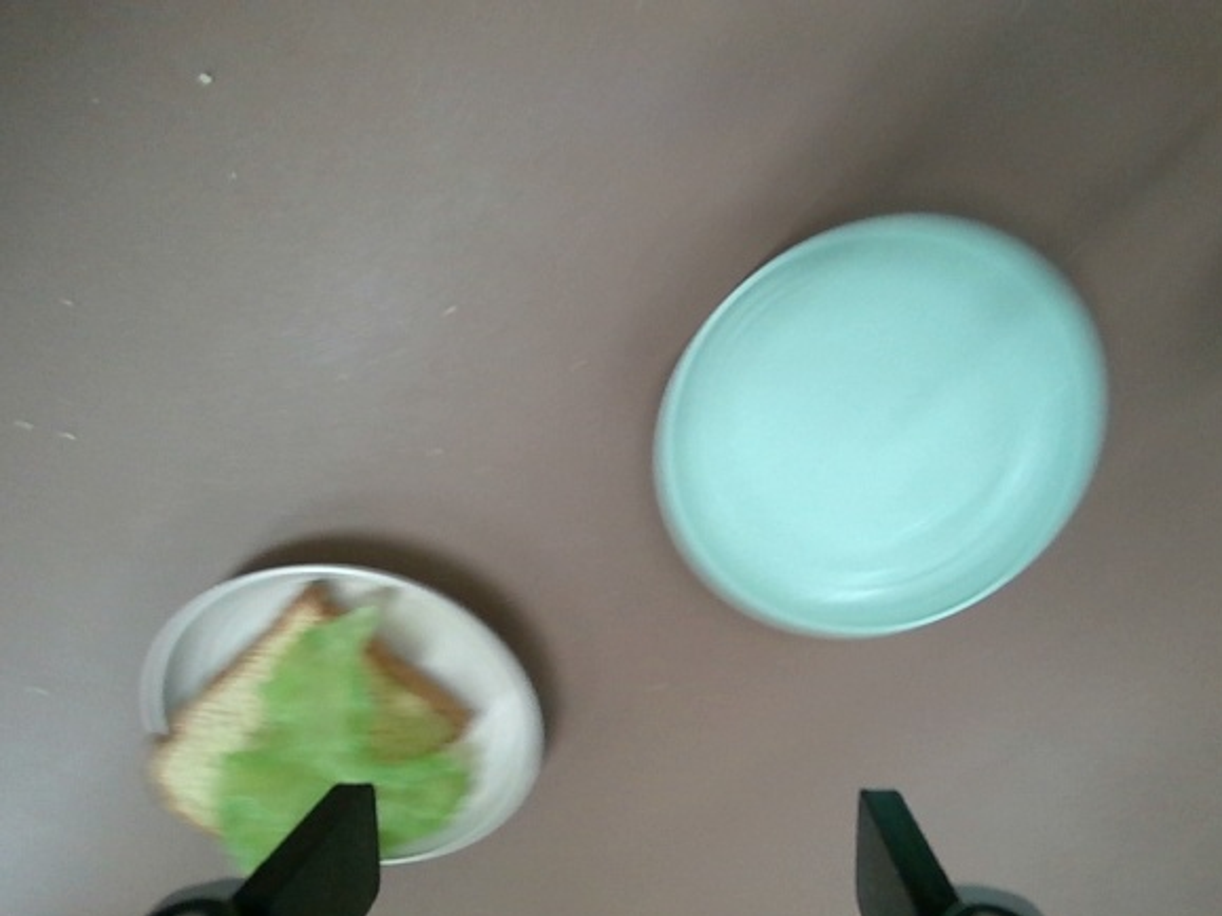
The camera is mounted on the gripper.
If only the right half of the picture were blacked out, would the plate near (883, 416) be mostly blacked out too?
Yes.
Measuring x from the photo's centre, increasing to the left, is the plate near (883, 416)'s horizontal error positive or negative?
Negative.
